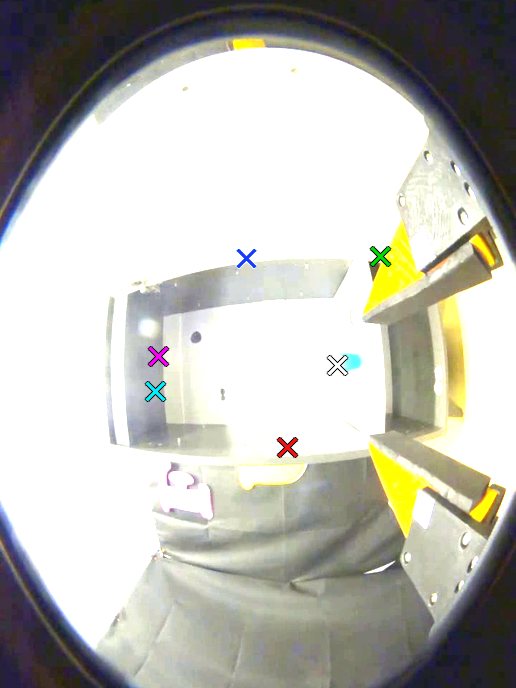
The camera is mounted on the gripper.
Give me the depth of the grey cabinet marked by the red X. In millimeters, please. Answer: 383mm
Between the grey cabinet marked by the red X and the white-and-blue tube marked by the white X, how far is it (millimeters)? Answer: 188mm
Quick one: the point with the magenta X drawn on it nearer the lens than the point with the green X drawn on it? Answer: No
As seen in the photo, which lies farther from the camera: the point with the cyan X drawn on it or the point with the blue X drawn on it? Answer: The point with the cyan X drawn on it
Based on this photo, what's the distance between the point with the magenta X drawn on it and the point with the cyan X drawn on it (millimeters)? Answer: 121mm
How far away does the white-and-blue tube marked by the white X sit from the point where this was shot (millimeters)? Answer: 410mm
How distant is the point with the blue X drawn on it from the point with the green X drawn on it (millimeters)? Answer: 290mm
